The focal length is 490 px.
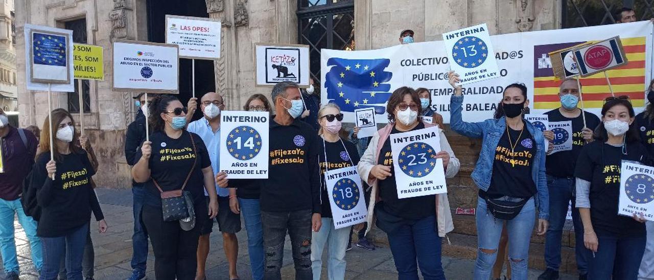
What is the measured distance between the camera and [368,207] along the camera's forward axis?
4.32 m

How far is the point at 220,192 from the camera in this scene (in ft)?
16.5

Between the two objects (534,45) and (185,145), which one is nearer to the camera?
(185,145)

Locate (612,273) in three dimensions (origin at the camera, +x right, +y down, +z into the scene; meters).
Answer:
(2.16, 1.01, 3.74)

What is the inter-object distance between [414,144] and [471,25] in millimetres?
4668

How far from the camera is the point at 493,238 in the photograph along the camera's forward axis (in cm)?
400

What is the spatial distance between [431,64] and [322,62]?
1.71 metres

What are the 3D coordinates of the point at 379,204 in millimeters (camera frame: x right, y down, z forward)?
(410, 506, 3869)

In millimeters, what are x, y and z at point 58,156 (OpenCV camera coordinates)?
(-2369, 147, 4359)

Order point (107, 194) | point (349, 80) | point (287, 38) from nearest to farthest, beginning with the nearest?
1. point (349, 80)
2. point (287, 38)
3. point (107, 194)

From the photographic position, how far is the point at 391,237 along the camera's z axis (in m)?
3.72

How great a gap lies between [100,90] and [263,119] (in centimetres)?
1006

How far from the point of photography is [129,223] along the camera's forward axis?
8609 millimetres

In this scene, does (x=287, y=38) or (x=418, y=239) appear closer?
(x=418, y=239)

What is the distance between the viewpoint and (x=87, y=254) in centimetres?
514

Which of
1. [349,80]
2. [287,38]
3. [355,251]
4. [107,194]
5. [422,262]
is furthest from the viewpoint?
[107,194]

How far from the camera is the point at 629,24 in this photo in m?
5.61

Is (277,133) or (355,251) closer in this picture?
(277,133)

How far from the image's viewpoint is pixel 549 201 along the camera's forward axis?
486cm

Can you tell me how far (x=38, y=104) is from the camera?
14.1 meters

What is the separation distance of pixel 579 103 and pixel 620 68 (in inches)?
22.6

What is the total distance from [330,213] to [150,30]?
32.7 ft

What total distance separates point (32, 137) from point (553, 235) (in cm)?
567
